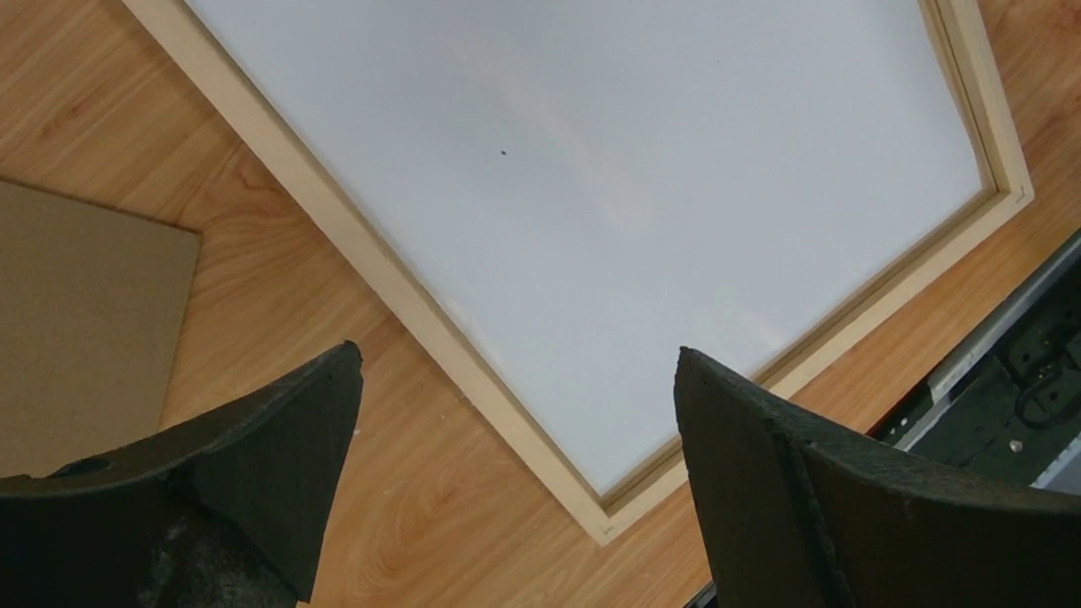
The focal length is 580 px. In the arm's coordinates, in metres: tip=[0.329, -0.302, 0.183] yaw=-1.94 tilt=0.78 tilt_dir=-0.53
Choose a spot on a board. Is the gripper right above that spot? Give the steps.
Board: pixel (603, 151)
Spot straight below the gripper: (471, 289)
Gap right in the image ≈ 0.065 m
Gap up in the image ≈ 0.069 m
Image right, in the arm's axes = (cos(yaw), sin(yaw)) = (cos(-1.94), sin(-1.94)) = (-0.361, -0.933)
Image up, in the arm's axes = (-sin(yaw), cos(yaw)) = (0.933, -0.361)
Move = gap right × image right + gap up × image up = 0.065 × (-0.361, -0.933) + 0.069 × (0.933, -0.361) = (0.041, -0.086) m
New position = tip + move = (0.329, -0.302) + (0.041, -0.086) = (0.370, -0.388) m
Distance to move = √(0.041² + (-0.086)²) = 0.095 m
Lined up (within 0.02 m)? 0.095 ≥ 0.02, so no
